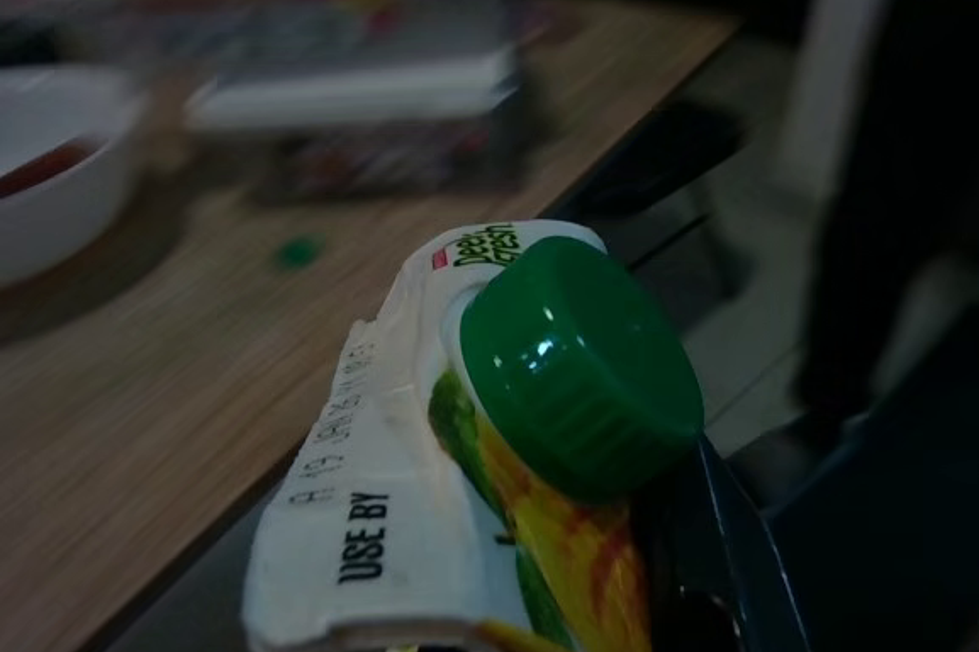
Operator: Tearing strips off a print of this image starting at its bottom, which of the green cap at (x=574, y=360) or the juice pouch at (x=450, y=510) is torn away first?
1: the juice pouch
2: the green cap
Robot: 1: the juice pouch
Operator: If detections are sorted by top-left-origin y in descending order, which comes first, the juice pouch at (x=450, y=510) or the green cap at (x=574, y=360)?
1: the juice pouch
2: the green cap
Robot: 1: the juice pouch
